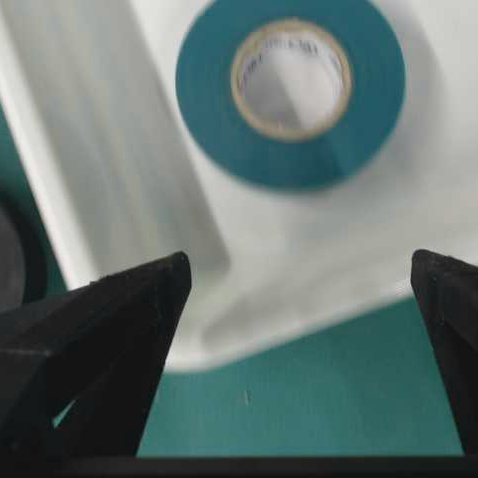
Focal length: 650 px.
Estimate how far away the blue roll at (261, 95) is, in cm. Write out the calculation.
Real size ≈ 7.1 cm
Endpoints: (177, 95), (404, 95)
Size in pixels = 404 - 177 = 227 px
Depth = focal length * real size / size in pixels = 650 * 7.1 / 227 = 20.3 cm
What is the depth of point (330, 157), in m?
0.200
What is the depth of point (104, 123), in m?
0.208
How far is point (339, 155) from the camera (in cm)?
20.0
